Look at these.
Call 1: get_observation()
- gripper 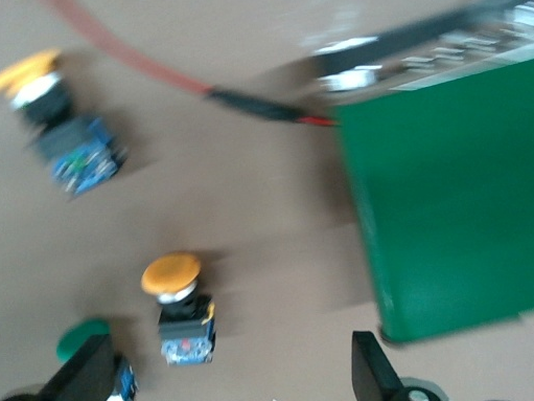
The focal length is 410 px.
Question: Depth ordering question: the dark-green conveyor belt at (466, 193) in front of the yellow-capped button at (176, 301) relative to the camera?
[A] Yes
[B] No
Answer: [A] Yes

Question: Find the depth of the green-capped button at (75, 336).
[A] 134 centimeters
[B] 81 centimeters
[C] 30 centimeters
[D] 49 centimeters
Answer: [C] 30 centimeters

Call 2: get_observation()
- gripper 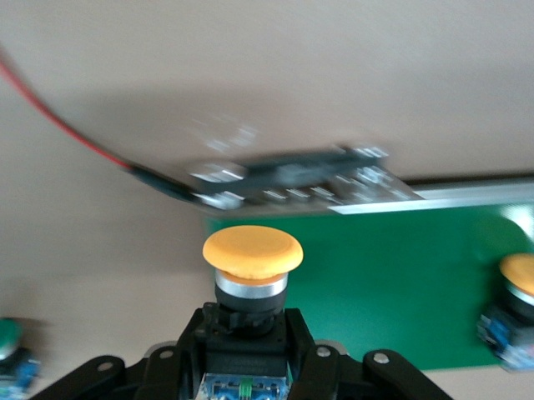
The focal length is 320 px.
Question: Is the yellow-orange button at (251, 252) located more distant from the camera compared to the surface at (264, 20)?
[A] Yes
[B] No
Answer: [B] No

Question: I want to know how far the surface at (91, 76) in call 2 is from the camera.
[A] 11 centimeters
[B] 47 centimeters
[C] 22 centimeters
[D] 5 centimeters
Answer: [C] 22 centimeters

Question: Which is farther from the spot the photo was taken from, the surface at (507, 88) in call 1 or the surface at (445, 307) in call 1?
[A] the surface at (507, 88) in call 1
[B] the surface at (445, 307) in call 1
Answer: [B] the surface at (445, 307) in call 1

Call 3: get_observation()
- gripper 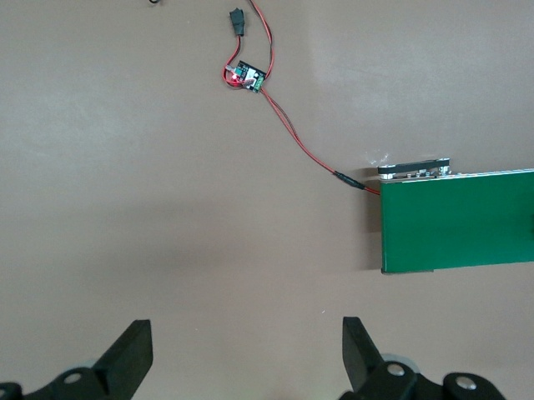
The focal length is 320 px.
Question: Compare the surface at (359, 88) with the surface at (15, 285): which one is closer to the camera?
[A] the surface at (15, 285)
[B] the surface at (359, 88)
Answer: [B] the surface at (359, 88)

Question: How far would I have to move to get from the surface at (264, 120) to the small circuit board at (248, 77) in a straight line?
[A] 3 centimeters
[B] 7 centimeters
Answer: [B] 7 centimeters

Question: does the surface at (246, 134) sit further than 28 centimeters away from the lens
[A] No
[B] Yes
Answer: [B] Yes

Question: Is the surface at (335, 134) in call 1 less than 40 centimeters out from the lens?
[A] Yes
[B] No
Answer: [A] Yes

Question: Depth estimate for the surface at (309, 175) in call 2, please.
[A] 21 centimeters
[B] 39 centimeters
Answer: [A] 21 centimeters

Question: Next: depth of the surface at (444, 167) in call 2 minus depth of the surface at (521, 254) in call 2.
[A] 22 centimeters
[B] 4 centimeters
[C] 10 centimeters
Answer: [B] 4 centimeters

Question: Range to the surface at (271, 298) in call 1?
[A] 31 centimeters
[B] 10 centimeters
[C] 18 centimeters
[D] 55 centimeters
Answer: [A] 31 centimeters

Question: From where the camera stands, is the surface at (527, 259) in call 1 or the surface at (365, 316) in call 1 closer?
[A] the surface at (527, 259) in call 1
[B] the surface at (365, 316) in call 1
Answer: [A] the surface at (527, 259) in call 1

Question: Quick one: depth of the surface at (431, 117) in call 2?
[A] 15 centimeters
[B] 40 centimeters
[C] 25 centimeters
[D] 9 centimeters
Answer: [C] 25 centimeters

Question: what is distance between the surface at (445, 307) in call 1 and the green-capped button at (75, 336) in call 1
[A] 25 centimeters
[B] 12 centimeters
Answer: [A] 25 centimeters

